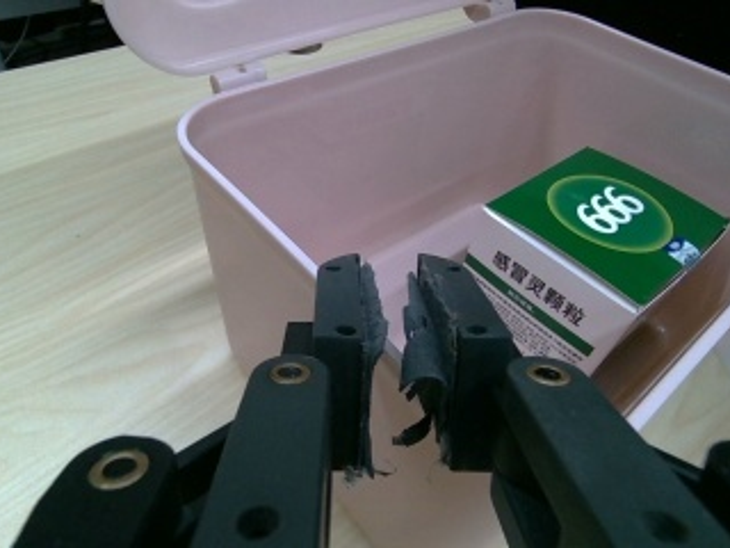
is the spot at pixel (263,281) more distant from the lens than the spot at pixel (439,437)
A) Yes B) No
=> A)
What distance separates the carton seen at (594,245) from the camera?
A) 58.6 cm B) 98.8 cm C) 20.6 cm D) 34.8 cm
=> C)
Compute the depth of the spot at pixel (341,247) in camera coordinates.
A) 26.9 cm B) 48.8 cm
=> A)
